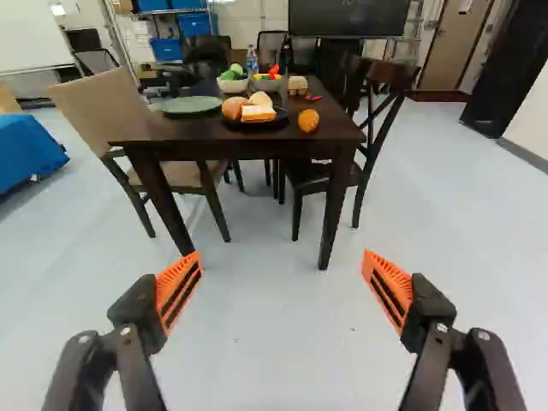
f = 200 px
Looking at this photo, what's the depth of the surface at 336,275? 106.7 cm
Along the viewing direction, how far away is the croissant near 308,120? 65.0 cm
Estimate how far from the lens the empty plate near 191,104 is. 86.1 cm
